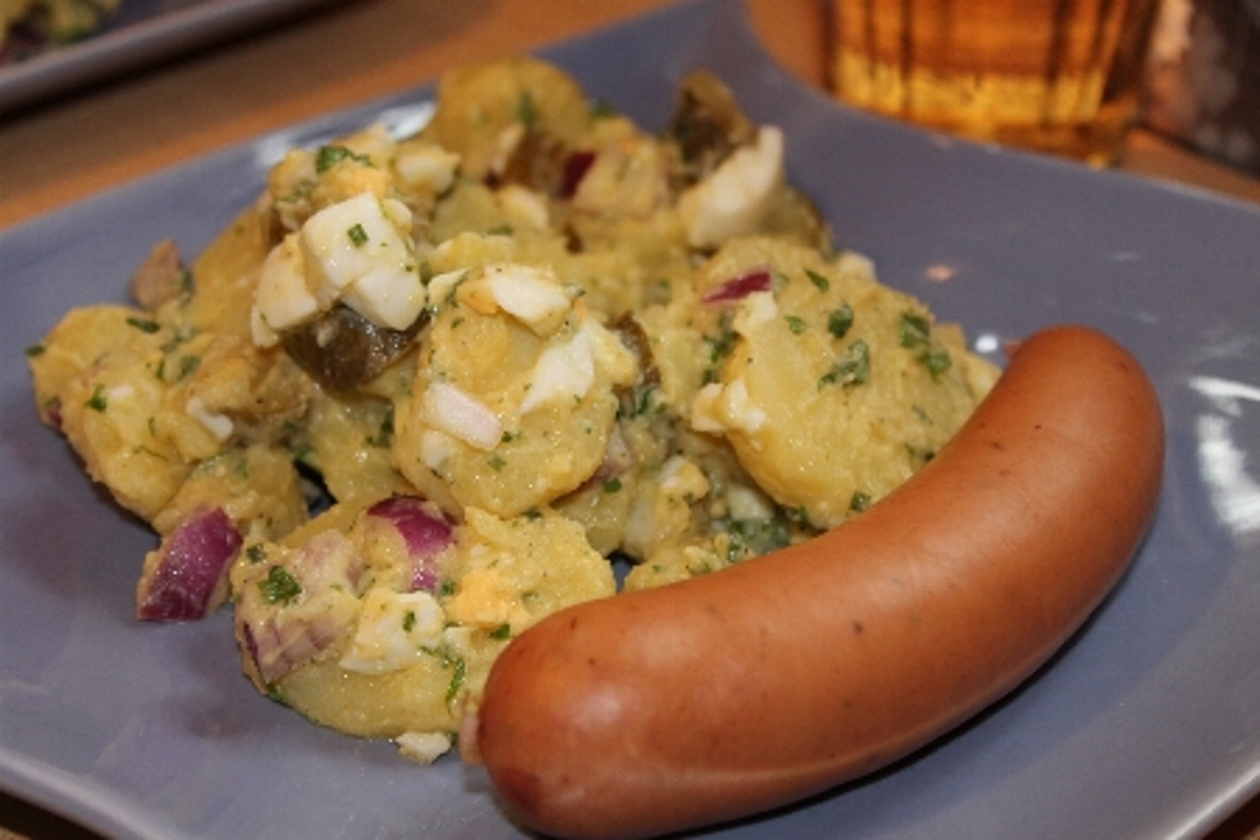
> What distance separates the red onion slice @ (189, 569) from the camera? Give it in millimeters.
Roughly 305 mm.
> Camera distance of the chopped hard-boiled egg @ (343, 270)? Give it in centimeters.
Looks like 29.7 cm.
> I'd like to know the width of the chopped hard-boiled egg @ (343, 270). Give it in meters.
The chopped hard-boiled egg @ (343, 270): about 0.023 m.
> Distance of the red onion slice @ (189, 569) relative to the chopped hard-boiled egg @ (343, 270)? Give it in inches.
Around 1.9 in, point to point.
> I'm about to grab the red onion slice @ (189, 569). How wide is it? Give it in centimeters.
That'd be about 1.1 cm.
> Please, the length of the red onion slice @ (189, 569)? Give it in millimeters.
About 18 mm.
